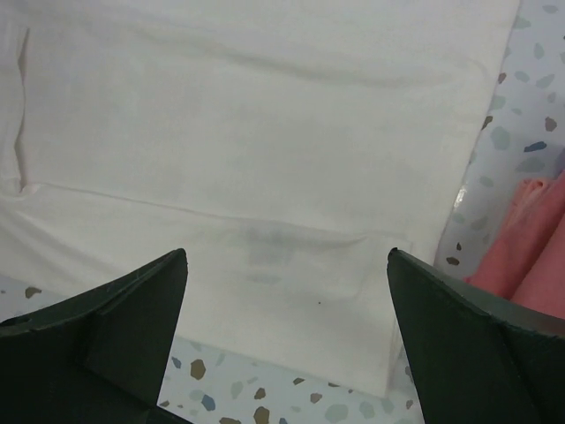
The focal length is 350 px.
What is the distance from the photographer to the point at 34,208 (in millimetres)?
324

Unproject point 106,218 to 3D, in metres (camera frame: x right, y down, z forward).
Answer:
(-0.167, 0.001, 0.315)

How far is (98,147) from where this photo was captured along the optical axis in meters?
0.312

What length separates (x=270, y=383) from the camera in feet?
0.996

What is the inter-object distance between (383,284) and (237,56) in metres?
0.227

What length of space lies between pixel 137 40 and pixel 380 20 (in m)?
0.209

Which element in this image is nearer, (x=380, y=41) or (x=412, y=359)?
(x=412, y=359)

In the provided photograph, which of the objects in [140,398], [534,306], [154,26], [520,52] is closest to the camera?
[140,398]

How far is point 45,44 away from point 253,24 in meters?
0.195

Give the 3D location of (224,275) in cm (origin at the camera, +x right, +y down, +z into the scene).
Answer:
(-5.7, 5.0, 30.4)

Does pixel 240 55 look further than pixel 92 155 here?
No

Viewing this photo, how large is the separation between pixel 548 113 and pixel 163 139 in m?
0.313

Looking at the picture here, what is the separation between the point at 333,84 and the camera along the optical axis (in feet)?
0.930

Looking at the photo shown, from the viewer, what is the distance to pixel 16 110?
32.1 centimetres

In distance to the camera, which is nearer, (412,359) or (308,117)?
(412,359)

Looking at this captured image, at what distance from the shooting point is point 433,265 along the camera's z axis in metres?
0.281

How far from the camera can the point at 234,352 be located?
306mm

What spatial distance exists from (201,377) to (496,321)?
29.4 cm

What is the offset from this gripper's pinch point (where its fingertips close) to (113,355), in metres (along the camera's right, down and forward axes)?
(-0.043, 0.017, -0.062)

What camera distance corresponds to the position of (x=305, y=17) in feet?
0.930

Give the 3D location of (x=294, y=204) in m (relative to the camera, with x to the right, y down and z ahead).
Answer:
(0.004, -0.011, 0.293)

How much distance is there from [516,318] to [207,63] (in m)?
0.295

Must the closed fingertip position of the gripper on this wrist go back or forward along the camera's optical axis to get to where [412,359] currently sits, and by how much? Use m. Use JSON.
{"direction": "back", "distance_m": 0.029}

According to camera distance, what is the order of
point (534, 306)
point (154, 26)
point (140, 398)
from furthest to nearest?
point (154, 26), point (534, 306), point (140, 398)

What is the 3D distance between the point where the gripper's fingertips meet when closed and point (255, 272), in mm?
156

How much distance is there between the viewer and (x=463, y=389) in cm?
8.6

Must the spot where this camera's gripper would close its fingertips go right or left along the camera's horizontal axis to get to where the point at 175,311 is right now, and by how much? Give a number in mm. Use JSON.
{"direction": "left", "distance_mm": 43}
